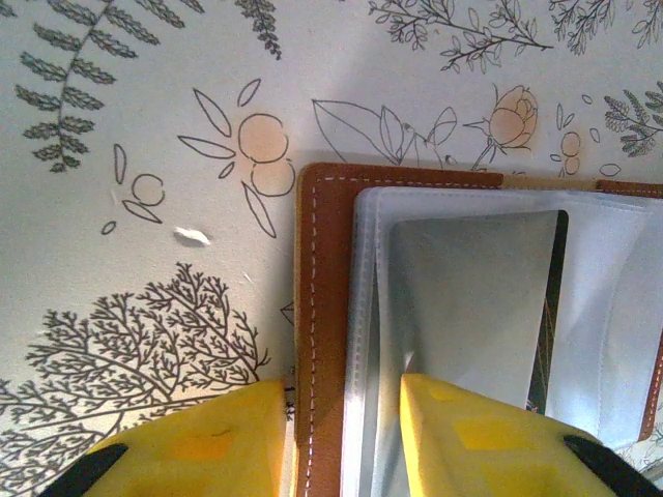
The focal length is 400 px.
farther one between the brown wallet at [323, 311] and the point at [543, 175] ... The point at [543, 175].
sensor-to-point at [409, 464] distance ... 3.3 inches.
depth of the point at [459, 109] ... 4.1 inches.
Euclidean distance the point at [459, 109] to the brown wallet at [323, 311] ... 2.4 inches.
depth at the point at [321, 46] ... 3.4 inches.
